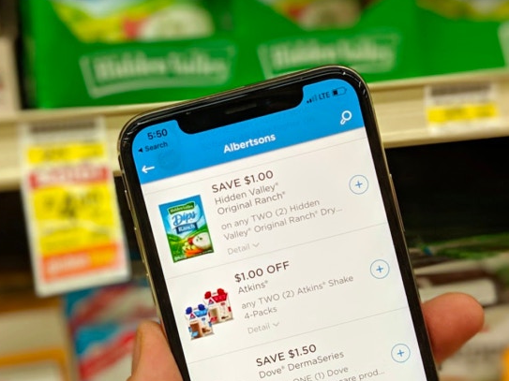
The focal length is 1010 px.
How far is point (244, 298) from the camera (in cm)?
68.4
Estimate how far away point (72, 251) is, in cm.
76.9
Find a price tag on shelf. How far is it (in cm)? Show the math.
Position in the image: (71, 206)
Endpoints: (60, 124), (82, 286)
Apparent size = √((82 - 60)² + (286 - 124)²) = 163 px
True size ≈ 12.5 cm
Depth = focal length × true size / apparent size = 1010 × 12.5 / 163 = 77.5 cm
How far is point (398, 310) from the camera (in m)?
0.689
